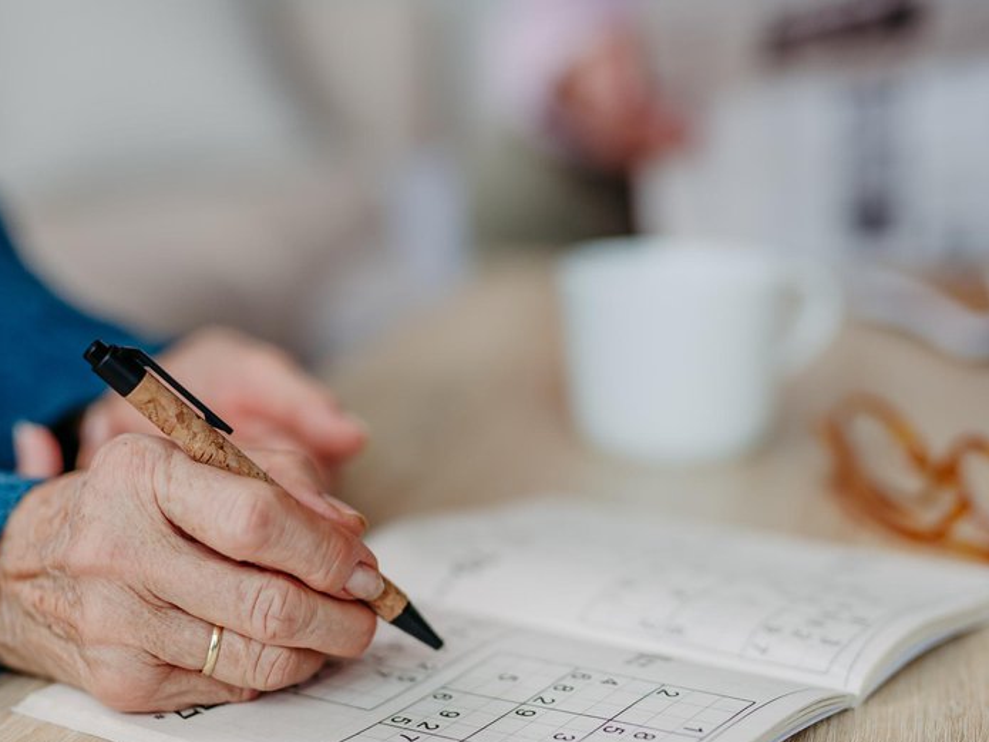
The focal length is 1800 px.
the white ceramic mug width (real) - 8.8 centimetres
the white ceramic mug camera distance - 68.8 centimetres
